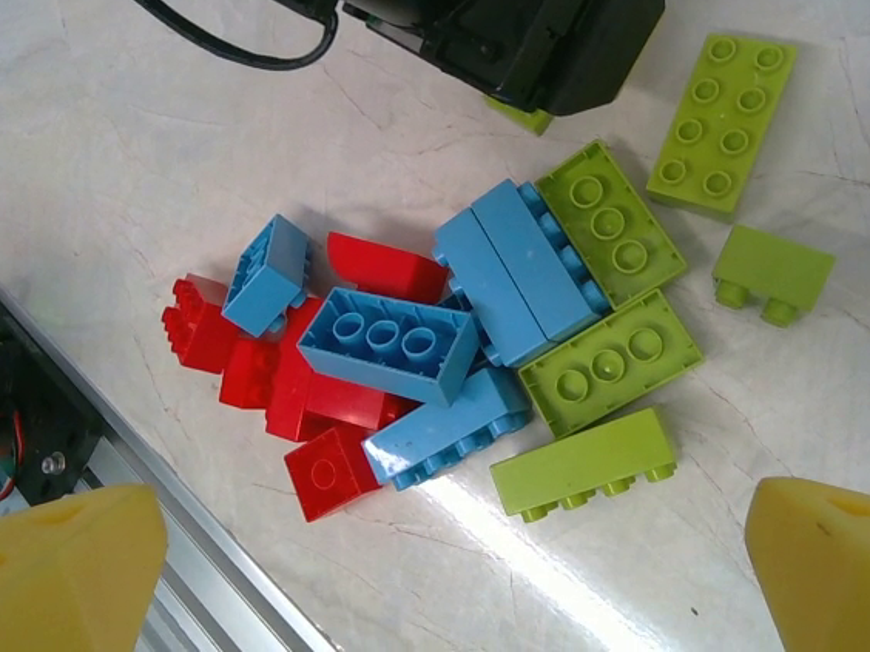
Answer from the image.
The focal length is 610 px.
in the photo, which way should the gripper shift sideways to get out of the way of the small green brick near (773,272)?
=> left
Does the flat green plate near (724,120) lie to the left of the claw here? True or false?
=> false
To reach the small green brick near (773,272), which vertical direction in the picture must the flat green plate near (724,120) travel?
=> down
